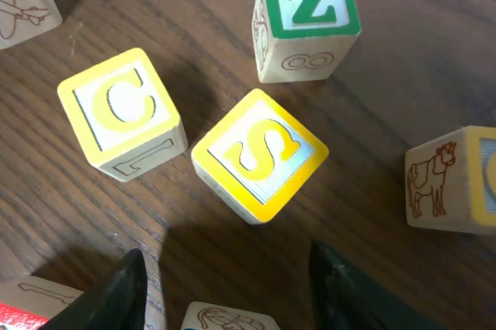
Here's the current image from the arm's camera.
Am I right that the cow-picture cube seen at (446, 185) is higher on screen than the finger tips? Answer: Yep.
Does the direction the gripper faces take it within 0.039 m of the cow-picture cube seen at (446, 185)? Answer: Nope
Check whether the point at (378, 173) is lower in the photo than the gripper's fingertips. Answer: Nope.
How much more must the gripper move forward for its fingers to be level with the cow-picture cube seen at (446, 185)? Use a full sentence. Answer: Along the tool axis, the cow-picture cube seen at (446, 185) sits beyond the tool tip by 11 mm.
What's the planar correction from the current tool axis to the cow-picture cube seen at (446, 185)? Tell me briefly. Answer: Shift 72 mm right and 25 mm up.
